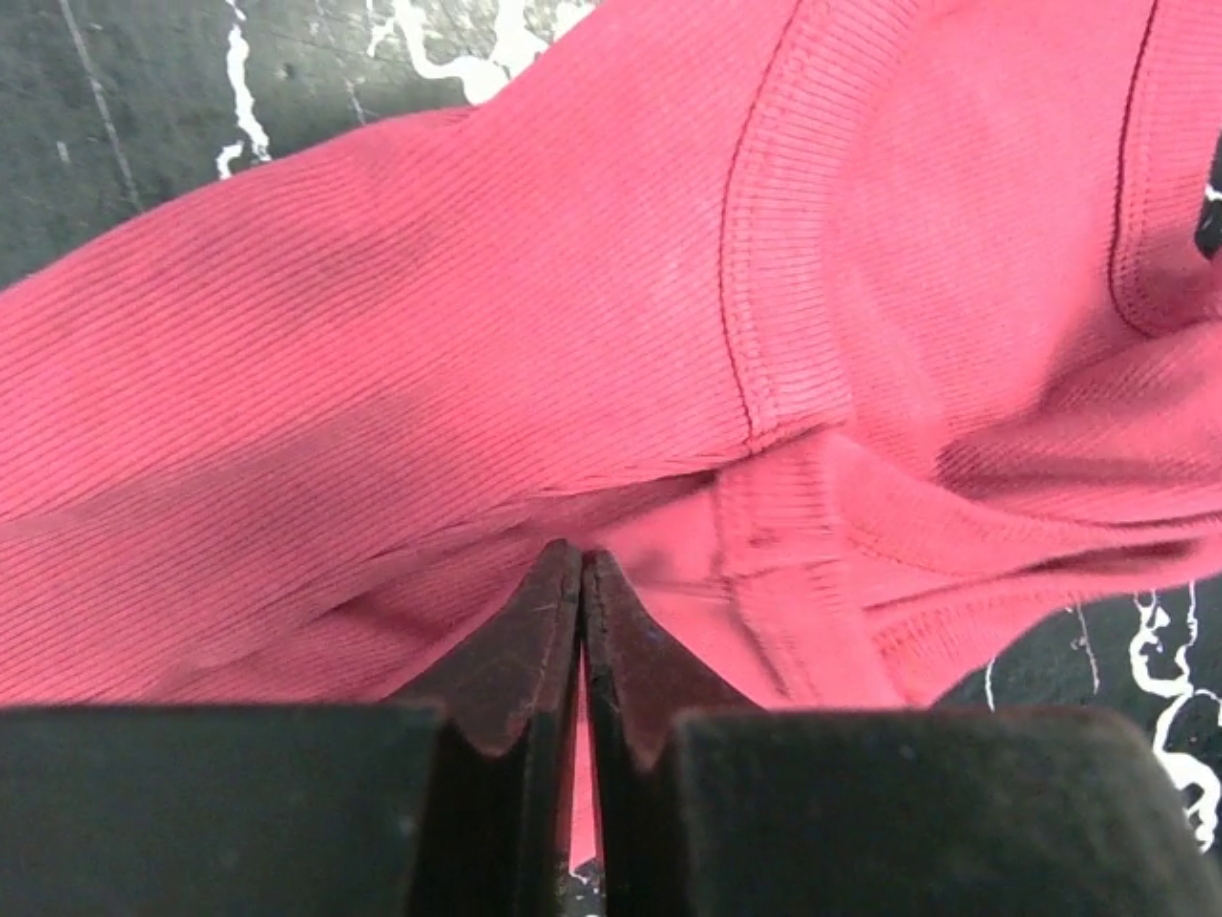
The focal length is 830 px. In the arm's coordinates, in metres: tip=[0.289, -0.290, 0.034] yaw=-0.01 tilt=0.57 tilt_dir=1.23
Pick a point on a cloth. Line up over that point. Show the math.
Cloth: pixel (757, 310)
Spot straight below the gripper: (572, 550)
Error right in the image ≈ 0.034 m
Error up in the image ≈ 0.044 m
Image right, in the arm's axes = (cos(yaw), sin(yaw)) = (cos(-0.01), sin(-0.01)) = (1.000, -0.010)
Image up, in the arm's axes = (-sin(yaw), cos(yaw)) = (0.010, 1.000)
Move = error right × image right + error up × image up = 0.034 × (1.000, -0.010) + 0.044 × (0.010, 1.000) = (0.034, 0.044) m
New position = tip + move = (0.289, -0.290) + (0.034, 0.044) = (0.323, -0.246) m
Length of the move = √(0.034² + 0.044²) = 0.056 m
Lined up before the move (within 0.02 m)? 0.056 ≥ 0.02, so no
